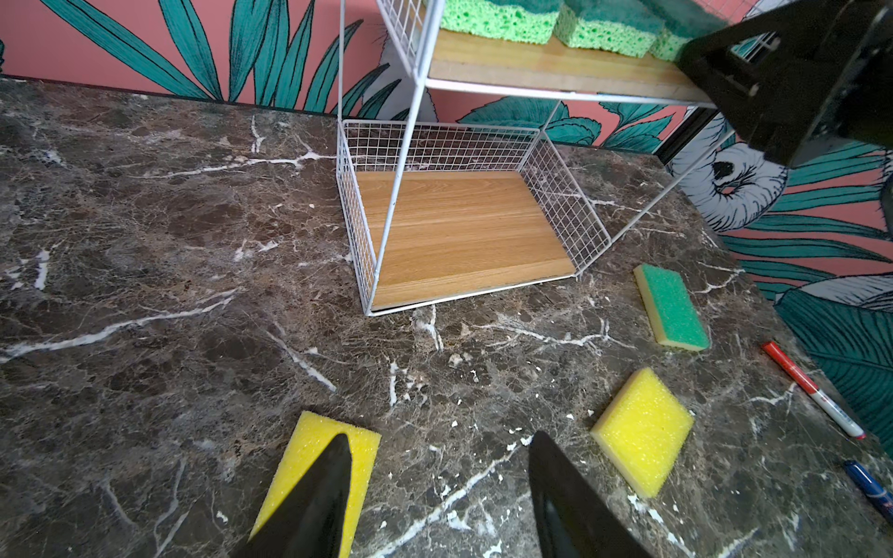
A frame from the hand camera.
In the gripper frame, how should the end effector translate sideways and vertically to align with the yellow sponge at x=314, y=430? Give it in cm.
left: 9.7 centimeters, down: 13.5 centimeters
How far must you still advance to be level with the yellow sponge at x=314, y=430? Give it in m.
0.112 meters
